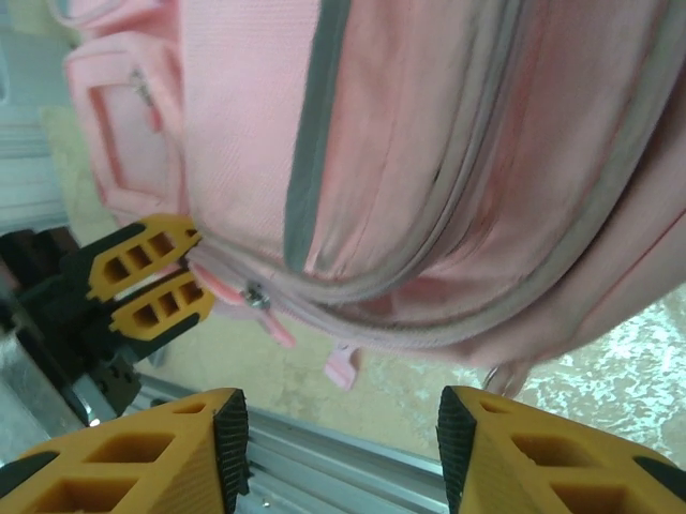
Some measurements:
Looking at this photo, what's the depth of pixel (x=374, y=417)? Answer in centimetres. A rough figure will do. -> around 29 cm
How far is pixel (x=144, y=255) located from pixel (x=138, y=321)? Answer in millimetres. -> around 29 mm
